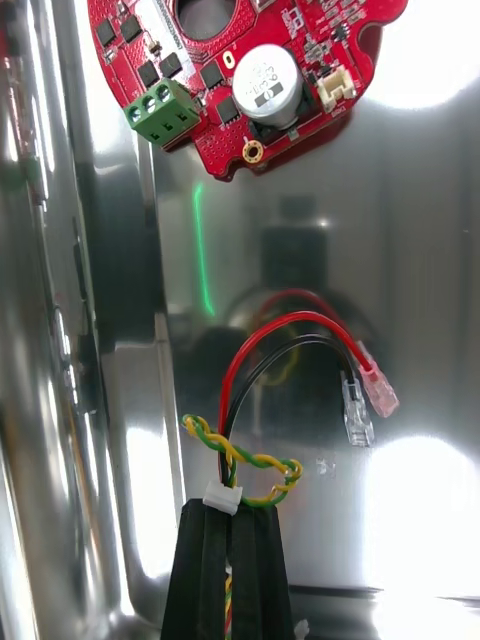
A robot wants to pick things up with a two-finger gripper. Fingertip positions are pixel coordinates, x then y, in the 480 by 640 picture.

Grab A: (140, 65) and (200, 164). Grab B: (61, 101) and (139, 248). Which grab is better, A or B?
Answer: A

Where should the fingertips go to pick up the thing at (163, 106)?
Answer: [[144, 65], [193, 168]]

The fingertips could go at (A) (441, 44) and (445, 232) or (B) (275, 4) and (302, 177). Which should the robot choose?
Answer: B

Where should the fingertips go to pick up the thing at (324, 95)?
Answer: [[279, 5], [295, 180]]

